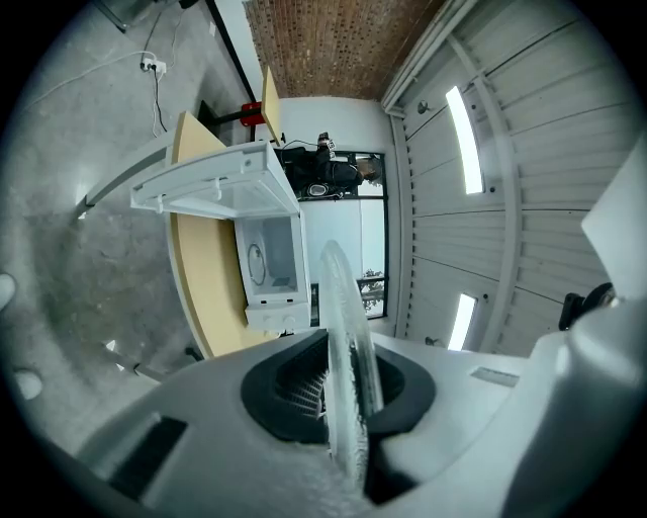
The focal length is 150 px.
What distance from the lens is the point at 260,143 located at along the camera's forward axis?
0.129 metres

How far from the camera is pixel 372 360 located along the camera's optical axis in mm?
73

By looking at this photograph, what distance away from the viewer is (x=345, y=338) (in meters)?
0.090

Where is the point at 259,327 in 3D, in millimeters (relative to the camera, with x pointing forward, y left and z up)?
(518, 247, -261)

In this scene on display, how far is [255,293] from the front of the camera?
533mm

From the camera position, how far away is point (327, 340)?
101 mm

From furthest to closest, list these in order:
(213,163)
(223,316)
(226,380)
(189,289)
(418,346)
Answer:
(223,316), (189,289), (213,163), (418,346), (226,380)

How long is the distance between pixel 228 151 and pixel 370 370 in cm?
22.4

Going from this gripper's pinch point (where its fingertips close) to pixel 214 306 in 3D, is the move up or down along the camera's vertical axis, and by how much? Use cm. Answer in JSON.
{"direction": "down", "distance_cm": 7.9}

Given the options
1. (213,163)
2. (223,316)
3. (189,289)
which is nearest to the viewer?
(213,163)

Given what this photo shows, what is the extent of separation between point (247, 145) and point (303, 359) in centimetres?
19.7

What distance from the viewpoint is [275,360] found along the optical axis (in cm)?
6.7

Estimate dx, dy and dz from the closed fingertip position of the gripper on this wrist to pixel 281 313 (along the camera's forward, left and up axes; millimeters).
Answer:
(413, 166, -147)

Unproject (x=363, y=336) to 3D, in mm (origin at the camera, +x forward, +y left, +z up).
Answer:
(86, -23, -48)

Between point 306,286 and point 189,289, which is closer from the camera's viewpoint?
point 189,289

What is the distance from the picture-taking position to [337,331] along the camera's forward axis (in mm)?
98

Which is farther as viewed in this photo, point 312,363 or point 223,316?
point 223,316

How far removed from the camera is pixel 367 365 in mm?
74

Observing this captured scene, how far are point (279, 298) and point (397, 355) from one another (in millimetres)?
529

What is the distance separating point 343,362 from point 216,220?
480 mm

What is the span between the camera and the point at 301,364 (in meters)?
0.076

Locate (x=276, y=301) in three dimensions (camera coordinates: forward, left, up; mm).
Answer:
(543, 182, -165)

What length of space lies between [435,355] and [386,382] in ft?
0.095

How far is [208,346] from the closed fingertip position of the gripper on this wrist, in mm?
395

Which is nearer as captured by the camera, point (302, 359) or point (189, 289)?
point (302, 359)

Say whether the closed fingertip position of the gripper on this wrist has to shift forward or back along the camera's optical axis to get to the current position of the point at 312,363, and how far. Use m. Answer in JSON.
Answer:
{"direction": "back", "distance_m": 0.023}
